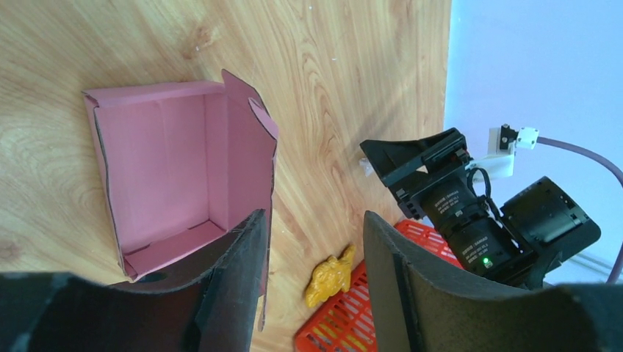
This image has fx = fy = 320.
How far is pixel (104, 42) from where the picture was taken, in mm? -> 176 mm
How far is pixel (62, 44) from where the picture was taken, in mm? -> 163 mm
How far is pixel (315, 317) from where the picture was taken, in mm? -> 551 mm
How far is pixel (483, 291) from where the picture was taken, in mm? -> 62 mm
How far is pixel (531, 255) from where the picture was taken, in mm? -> 293 mm
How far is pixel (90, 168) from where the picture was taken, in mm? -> 195 mm
